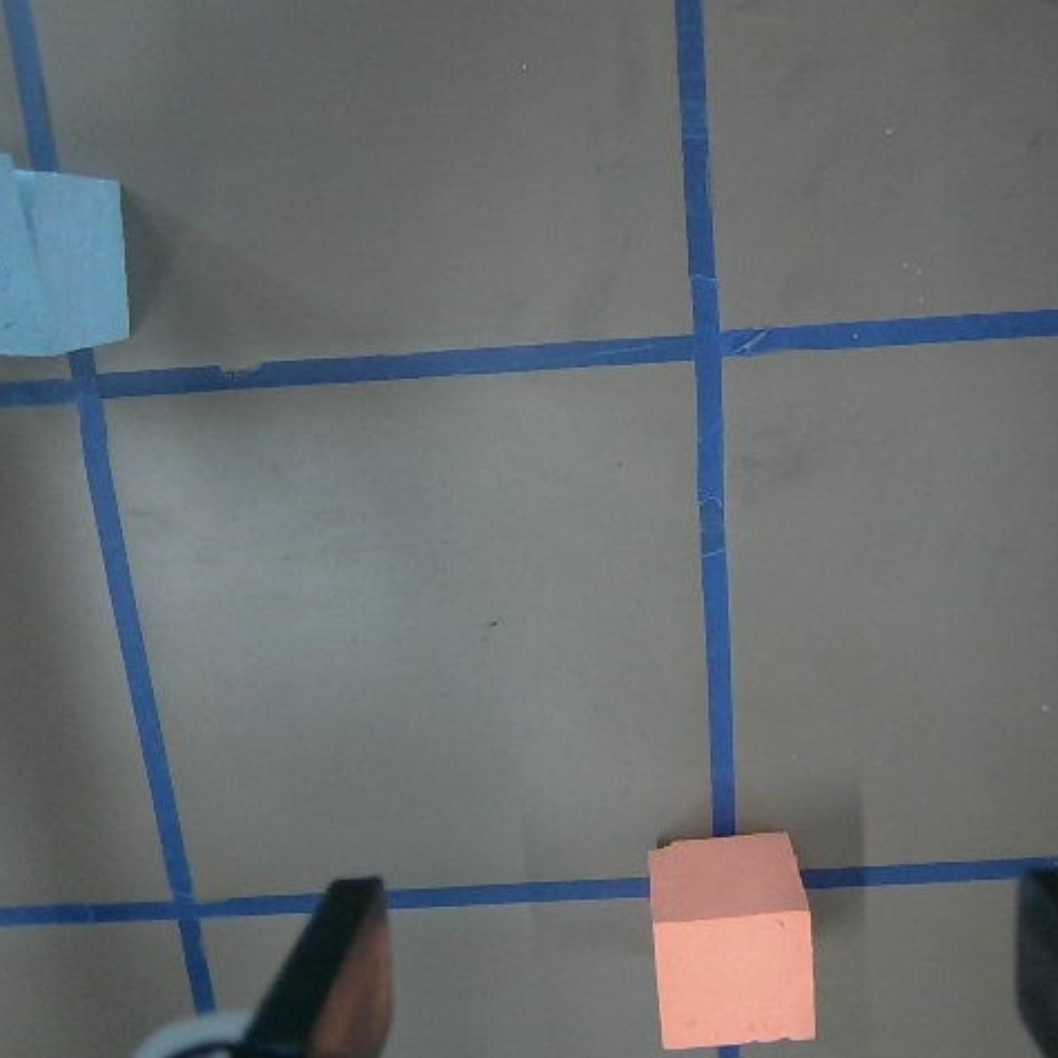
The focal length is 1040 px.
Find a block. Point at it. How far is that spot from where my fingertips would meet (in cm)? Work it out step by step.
Where the fingertips would meet: pixel (695, 896), depth ≈ 16.0 cm
Block: pixel (727, 896), depth ≈ 41.4 cm
Ahead = object depth - fingertip depth = 41.4 - 16.0 = 25.4 cm
Right of the fingertips ≈ 3.1 cm
Down from the fingertips ≈ 9.1 cm
Total distance = sqrt(ahead^2 + right^2 + down^2) = sqrt(25.4^2 + 3.1^2 + 9.1^2) = 27.2 cm
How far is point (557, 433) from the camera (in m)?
0.41
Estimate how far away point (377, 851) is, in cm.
46.4
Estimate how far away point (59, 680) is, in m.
0.44
